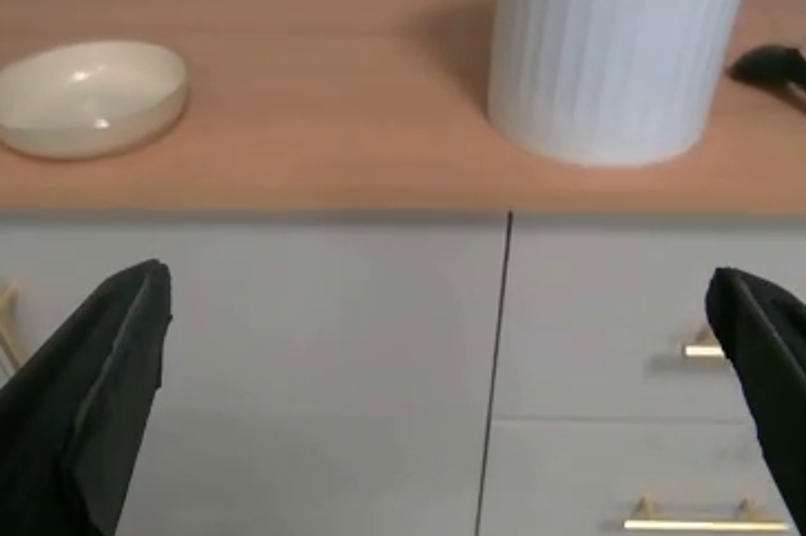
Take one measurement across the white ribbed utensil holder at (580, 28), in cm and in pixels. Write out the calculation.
Actual size ≈ 13.3 cm
Edges: (494, 21), (730, 41)
Size in pixels = √((730 − 494)² + (41 − 21)²) = 237 px
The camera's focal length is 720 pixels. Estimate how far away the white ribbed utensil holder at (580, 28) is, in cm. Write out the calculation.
Depth = focal length × actual size / size in pixels = 720 × 13.3 / 237 = 40.4 cm
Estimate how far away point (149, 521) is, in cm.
76.0
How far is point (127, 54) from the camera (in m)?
0.52
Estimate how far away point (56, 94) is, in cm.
49.7
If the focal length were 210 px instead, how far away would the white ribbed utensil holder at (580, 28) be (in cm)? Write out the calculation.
Depth = focal length × actual size / size in pixels = 210 × 13.3 / 237 = 11.8 cm
